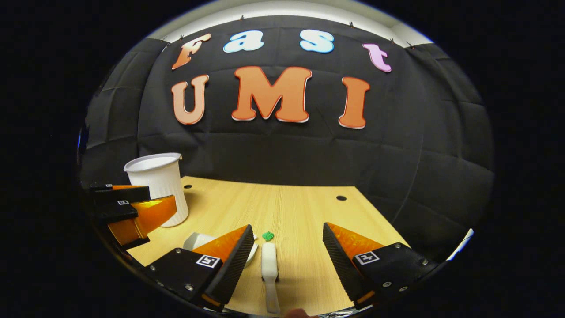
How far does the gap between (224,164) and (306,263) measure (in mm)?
687

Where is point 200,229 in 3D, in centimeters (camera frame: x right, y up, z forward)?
(-29.8, -27.1, 38.5)

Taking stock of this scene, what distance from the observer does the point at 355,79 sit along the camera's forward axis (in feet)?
1.91

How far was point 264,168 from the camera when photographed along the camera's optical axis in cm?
77.2

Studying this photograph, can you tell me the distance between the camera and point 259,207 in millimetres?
576

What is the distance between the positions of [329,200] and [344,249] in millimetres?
610

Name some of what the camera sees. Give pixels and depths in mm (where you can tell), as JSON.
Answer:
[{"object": "wooden desk", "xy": [300, 212], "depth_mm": 555}, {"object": "small white broom", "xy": [269, 269]}]

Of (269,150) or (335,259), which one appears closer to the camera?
(335,259)

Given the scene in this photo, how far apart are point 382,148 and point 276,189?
27.98 inches

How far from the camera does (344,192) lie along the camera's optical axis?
74.2 centimetres

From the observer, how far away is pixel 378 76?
1.847 feet

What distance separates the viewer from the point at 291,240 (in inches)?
15.49

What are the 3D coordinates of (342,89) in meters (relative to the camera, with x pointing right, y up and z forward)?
(0.314, 0.444, 0.612)

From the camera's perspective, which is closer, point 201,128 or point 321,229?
point 321,229

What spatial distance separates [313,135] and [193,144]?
68.9 cm

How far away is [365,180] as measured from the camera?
79.9 centimetres

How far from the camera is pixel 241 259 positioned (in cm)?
9.2

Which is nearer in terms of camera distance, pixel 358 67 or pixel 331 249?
pixel 331 249
